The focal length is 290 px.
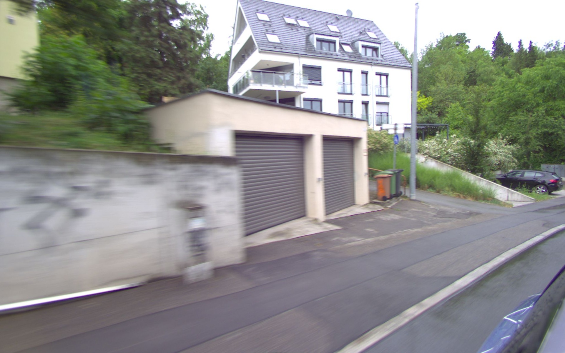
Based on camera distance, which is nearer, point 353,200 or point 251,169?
point 251,169

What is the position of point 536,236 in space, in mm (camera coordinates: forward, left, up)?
(7009, -6197, -1469)

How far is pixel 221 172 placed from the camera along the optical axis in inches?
165

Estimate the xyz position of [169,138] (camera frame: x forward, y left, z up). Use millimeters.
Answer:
(5047, 1884, 575)

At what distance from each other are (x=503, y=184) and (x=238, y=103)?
19.5 metres

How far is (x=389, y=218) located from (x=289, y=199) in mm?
3255

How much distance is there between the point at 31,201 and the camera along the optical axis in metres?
2.88

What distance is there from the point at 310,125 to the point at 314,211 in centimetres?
218

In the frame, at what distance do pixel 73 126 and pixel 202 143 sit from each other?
2396 millimetres

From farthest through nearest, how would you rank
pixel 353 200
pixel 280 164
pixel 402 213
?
pixel 353 200 > pixel 402 213 > pixel 280 164

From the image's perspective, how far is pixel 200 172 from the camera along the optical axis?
4.00 meters

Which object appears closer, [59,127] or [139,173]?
[139,173]

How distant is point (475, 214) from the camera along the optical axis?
9.81 meters

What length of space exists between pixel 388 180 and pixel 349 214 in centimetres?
265

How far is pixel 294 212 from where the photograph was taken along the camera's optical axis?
7.37 metres

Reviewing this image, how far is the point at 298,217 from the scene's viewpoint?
24.7ft

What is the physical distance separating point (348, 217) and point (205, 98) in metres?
5.33

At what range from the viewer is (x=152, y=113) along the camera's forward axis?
6143mm

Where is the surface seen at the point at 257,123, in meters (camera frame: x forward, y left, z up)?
(5.84, 0.43, 0.97)

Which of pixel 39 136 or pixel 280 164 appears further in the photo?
pixel 280 164

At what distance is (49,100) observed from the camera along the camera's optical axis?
8582 mm

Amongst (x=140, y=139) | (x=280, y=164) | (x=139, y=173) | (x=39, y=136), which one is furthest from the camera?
(x=280, y=164)

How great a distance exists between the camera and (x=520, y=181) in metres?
19.0
